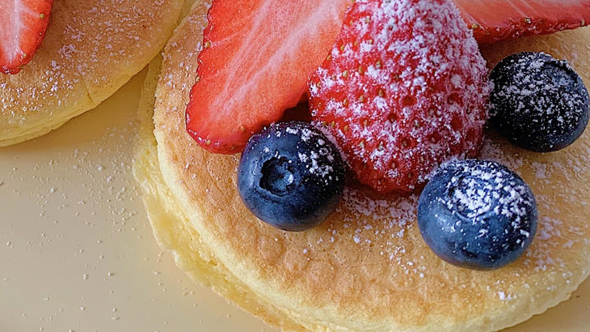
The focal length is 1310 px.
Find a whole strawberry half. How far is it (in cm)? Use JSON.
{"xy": [402, 83], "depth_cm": 19.9}
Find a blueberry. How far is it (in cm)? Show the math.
Pixel: (477, 214)
Edge pixels: (421, 197), (535, 231)
Span in the image = √((535 − 421)² + (231 − 197)²) = 119 px
Actual span ≈ 1.8 cm
Depth = focal length × actual span / span in the image = 1310 × 1.8 / 119 = 19.8 cm
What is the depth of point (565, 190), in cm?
21.0
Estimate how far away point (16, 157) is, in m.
0.239
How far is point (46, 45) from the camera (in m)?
0.231
